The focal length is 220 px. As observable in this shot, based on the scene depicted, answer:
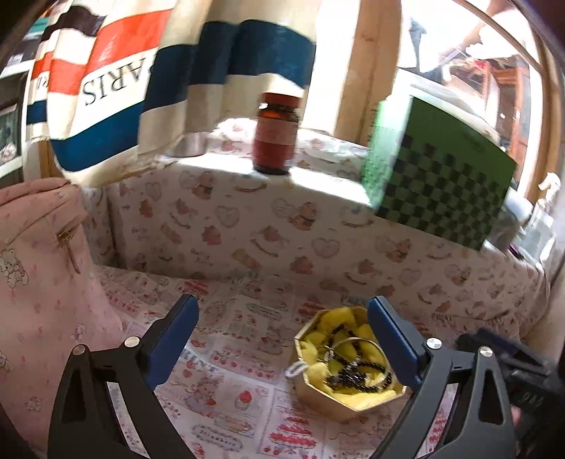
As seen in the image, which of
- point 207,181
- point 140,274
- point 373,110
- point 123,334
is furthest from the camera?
point 373,110

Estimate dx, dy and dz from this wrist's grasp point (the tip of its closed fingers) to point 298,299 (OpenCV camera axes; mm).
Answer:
(23, 52, 154)

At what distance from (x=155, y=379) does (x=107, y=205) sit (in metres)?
0.378

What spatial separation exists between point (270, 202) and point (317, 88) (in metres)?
0.242

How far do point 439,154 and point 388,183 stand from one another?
66mm

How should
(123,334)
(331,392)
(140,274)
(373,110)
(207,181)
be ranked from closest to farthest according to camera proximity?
(331,392) → (123,334) → (207,181) → (140,274) → (373,110)

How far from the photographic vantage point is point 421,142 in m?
0.162

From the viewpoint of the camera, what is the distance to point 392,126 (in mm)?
193

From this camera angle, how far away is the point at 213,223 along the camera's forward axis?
28.6 cm

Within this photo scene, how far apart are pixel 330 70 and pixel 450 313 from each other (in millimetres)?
484

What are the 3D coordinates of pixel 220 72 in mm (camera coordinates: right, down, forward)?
(-56, -151, 153)

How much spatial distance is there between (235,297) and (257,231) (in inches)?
3.58

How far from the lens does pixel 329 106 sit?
0.327 m

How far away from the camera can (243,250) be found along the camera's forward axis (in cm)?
29.9

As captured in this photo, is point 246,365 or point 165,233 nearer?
point 246,365

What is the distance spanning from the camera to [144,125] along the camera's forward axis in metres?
0.159

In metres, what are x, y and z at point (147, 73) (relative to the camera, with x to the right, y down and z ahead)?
(-0.188, -0.228, 0.195)

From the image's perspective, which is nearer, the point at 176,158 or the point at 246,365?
the point at 246,365

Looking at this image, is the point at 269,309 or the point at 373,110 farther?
the point at 373,110

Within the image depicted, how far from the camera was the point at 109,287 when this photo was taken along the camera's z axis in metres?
0.227

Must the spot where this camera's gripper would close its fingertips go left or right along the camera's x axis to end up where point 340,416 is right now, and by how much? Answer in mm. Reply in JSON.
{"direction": "right", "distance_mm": 52}

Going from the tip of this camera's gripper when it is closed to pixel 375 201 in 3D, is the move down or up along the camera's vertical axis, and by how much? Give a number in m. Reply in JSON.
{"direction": "up", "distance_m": 0.073}

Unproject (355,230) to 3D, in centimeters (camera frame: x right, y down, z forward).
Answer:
(9.0, -0.7, 25.1)

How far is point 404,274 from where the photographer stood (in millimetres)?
267

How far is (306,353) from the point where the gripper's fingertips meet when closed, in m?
0.092

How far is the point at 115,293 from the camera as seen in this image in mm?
224

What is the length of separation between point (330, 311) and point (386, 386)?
10.3 centimetres
